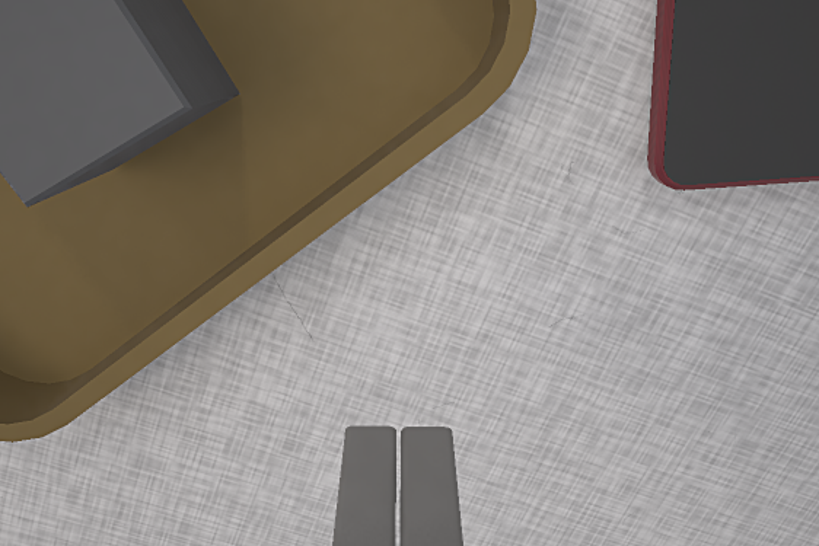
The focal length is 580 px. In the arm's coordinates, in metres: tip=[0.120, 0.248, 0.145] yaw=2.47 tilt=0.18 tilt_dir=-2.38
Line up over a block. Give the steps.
Block: at (67, 53)
Spot straight below the gripper: (393, 277)
Offset right in the picture ≈ -0.069 m
Offset up in the picture ≈ 0.070 m
Picture right, in the arm's axes = (cos(yaw), sin(yaw)) = (cos(2.47), sin(2.47)) = (-0.783, 0.622)
Picture up, in the arm's axes = (-sin(yaw), cos(yaw)) = (-0.622, -0.783)
Move = offset right × picture right + offset up × picture up = -0.069 × (-0.783, 0.622) + 0.070 × (-0.622, -0.783) = (0.010, -0.098) m
New position = tip + move = (0.120, 0.248) + (0.010, -0.098) = (0.130, 0.150) m
Distance to move = √(0.010² + (-0.098)²) = 0.099 m
Lined up before the move (within 0.02 m)? 0.099 ≥ 0.02, so no
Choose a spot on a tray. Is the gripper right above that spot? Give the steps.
Tray: at (318, 98)
Spot straight below the gripper: (393, 277)
Offset right in the picture ≈ -0.022 m
Offset up in the picture ≈ 0.058 m
Picture right, in the arm's axes = (cos(yaw), sin(yaw)) = (cos(2.47), sin(2.47)) = (-0.783, 0.622)
Picture up, in the arm's axes = (-sin(yaw), cos(yaw)) = (-0.622, -0.783)
Move = offset right × picture right + offset up × picture up = -0.022 × (-0.783, 0.622) + 0.058 × (-0.622, -0.783) = (-0.019, -0.059) m
New position = tip + move = (0.120, 0.248) + (-0.019, -0.059) = (0.101, 0.189) m
Distance to move = √((-0.019)² + (-0.059)²) = 0.062 m
Lined up (within 0.02 m)? 0.062 ≥ 0.02, so no
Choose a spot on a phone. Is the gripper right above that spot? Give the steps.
Phone: at (755, 35)
Spot straight below the gripper: (393, 277)
Offset right in the picture ≈ 0.100 m
Offset up in the picture ≈ 0.075 m
Picture right, in the arm's axes = (cos(yaw), sin(yaw)) = (cos(2.47), sin(2.47)) = (-0.783, 0.622)
Picture up, in the arm's axes = (-sin(yaw), cos(yaw)) = (-0.622, -0.783)
Move = offset right × picture right + offset up × picture up = 0.100 × (-0.783, 0.622) + 0.075 × (-0.622, -0.783) = (-0.125, 0.003) m
New position = tip + move = (0.120, 0.248) + (-0.125, 0.003) = (-0.005, 0.251) m
Distance to move = √((-0.125)² + 0.003²) = 0.125 m
Lined up (within 0.02 m)? 0.125 ≥ 0.02, so no
